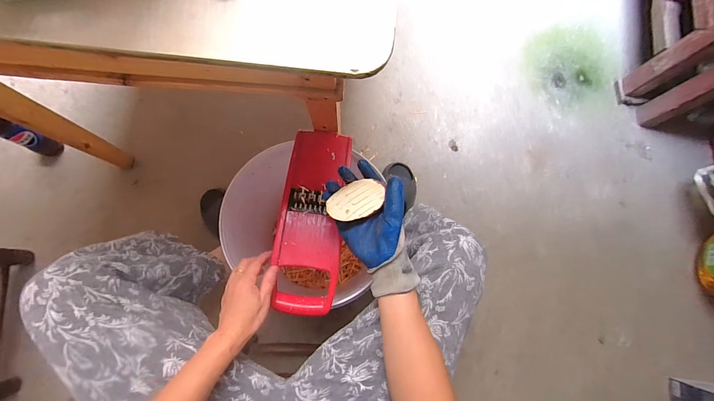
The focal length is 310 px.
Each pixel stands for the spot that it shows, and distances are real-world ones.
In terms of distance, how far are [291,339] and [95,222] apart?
2.117 ft

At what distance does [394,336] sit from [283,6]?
0.391 m

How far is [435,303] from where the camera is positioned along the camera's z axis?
1.439 feet

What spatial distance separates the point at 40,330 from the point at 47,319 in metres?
0.015

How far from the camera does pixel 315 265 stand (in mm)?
493

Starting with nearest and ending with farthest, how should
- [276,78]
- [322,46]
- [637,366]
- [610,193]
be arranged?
[322,46] → [276,78] → [637,366] → [610,193]

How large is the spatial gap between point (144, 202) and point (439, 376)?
0.897 m

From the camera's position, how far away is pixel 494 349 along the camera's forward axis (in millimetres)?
835

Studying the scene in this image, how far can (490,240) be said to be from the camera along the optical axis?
86.9 cm

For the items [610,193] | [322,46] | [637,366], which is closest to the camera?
[322,46]

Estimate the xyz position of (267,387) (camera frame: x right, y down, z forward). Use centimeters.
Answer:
(-12.5, 26.2, 43.3)

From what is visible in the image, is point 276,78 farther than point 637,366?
No

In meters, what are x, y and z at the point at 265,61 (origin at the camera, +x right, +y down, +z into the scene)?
(-0.080, -0.122, 0.273)

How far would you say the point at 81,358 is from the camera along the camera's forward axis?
405 millimetres

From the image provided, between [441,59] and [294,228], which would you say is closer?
[294,228]

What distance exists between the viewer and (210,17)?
271mm

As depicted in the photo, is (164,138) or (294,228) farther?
(164,138)

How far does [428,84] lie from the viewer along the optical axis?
3.122 ft

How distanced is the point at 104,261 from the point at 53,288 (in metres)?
0.070

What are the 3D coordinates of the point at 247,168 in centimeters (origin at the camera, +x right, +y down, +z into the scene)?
(-20.2, -6.0, 57.2)

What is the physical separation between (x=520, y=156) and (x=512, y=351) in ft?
1.814

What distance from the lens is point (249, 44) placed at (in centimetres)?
27.3

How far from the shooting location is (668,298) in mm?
844
